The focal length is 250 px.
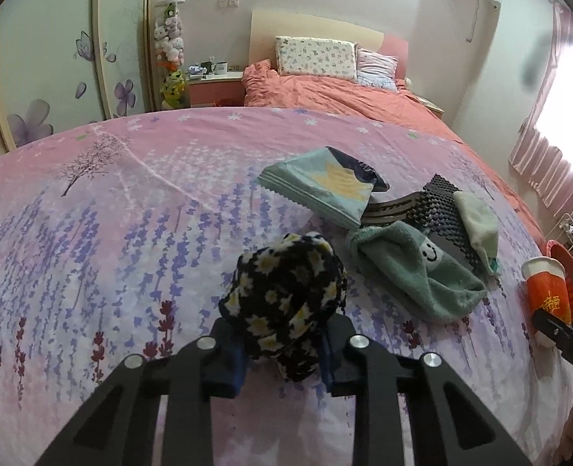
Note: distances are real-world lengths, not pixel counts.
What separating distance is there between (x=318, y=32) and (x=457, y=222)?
7.061 ft

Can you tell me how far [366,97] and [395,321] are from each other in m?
1.73

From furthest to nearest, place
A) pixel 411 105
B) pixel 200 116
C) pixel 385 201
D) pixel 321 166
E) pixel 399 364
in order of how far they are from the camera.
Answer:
pixel 411 105, pixel 200 116, pixel 385 201, pixel 321 166, pixel 399 364

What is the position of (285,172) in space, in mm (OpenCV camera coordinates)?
(0, -36, 141)

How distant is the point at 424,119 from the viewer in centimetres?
137.3

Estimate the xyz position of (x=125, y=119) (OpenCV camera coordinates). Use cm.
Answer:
(-27.2, -19.5, 31.7)

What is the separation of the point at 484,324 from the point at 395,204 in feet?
0.44

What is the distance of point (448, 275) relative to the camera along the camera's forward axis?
5.75 inches

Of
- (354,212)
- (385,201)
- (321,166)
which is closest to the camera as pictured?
(354,212)

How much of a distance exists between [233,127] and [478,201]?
11.91 inches

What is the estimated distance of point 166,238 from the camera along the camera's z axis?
0.544ft

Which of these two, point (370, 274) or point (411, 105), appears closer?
point (370, 274)

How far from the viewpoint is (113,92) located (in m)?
1.07

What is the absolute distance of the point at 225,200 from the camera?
199 millimetres

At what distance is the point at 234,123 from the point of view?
0.31 m

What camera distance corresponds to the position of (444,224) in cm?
17.6

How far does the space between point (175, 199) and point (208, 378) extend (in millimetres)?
167

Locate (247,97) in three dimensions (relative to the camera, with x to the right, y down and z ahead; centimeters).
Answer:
(-22.2, -78.5, 125.0)

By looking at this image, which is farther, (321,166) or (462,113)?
(462,113)

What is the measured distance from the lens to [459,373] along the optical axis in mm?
114

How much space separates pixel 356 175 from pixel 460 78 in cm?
327.0

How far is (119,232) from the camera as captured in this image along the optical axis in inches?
6.42

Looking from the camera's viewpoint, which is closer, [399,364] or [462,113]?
[399,364]
